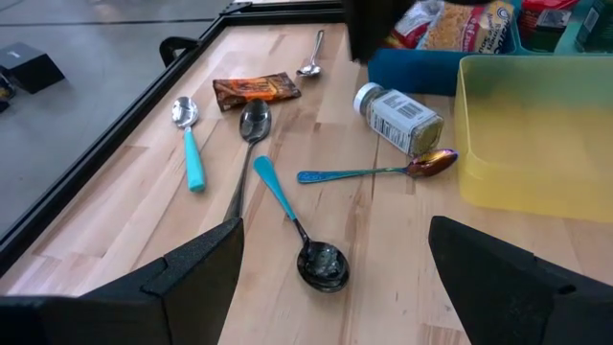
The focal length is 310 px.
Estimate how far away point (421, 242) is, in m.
0.287
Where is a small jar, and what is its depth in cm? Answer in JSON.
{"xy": [399, 115], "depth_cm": 34.9}
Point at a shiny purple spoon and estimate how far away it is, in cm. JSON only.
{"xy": [378, 171], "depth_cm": 34.9}
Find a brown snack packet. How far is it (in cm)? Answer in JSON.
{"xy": [256, 88], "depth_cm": 47.1}
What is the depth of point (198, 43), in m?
0.605
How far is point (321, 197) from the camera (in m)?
0.336
